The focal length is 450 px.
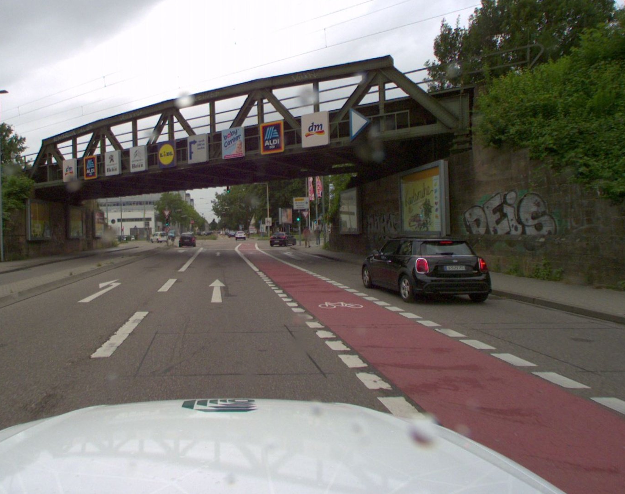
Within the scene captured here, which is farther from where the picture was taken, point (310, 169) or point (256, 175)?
point (256, 175)

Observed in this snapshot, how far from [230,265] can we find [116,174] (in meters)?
10.6

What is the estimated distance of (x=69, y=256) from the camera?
30281mm

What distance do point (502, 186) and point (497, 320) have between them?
7.89 meters

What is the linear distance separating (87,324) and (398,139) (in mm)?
15170

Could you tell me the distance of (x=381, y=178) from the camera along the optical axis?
29.1 m

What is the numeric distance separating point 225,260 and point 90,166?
11.1 m

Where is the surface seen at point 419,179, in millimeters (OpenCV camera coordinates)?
(4120, -2773, 19840)

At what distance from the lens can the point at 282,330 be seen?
717cm

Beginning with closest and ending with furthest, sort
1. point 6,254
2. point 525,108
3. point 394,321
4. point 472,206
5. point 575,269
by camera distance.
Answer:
point 394,321
point 575,269
point 525,108
point 472,206
point 6,254

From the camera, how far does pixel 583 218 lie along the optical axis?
12.3 metres

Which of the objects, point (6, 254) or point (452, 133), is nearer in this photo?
point (452, 133)

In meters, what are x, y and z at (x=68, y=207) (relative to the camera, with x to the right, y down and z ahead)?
(-20.91, -3.26, 34.55)

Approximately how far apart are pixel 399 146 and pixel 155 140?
13382 mm

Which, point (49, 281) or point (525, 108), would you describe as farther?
point (525, 108)

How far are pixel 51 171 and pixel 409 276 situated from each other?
28241mm

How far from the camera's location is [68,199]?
114 ft

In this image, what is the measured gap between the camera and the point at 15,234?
25.1 metres

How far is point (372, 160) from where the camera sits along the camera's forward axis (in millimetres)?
27691

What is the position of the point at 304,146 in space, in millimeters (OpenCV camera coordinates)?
(-528, -4464, 20300)

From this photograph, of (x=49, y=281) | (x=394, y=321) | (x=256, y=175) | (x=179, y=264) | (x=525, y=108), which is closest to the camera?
(x=394, y=321)

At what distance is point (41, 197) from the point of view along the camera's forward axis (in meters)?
32.4

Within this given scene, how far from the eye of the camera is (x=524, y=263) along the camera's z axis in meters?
14.3
